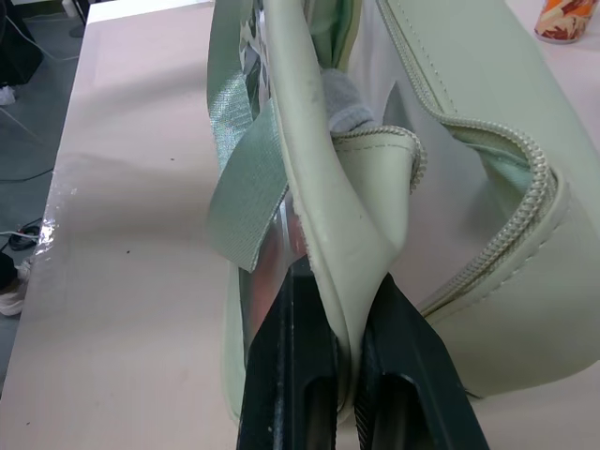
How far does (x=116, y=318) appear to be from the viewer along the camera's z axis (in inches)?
9.40

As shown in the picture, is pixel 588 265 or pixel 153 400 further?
pixel 153 400

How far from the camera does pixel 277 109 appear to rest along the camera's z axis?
7.8 centimetres

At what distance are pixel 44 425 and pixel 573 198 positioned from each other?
0.841 feet

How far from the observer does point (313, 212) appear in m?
0.066

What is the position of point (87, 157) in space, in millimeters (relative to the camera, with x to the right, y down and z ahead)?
(-200, -65, 354)

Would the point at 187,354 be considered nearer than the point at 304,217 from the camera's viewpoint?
No

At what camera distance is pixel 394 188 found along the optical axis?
76mm

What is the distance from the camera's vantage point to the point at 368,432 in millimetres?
63

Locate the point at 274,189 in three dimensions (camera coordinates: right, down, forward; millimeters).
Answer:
(-6, -11, 117)

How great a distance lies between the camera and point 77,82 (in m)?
0.456

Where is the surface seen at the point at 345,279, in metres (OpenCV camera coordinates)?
(0.009, 0.009, 0.063)

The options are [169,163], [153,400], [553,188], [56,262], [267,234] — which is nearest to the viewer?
[553,188]

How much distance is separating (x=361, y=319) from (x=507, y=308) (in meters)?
0.035

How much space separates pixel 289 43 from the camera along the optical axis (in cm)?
8.3

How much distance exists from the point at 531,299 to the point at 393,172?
0.122 ft

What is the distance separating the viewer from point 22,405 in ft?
0.678

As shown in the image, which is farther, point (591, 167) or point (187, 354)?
point (187, 354)

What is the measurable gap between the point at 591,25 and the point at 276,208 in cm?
59.5

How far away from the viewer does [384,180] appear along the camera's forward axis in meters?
0.077

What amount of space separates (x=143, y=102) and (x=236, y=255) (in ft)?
1.118

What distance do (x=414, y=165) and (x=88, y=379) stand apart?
22.4 centimetres

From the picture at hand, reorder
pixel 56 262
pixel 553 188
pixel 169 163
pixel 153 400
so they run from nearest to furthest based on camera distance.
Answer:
pixel 553 188
pixel 153 400
pixel 56 262
pixel 169 163
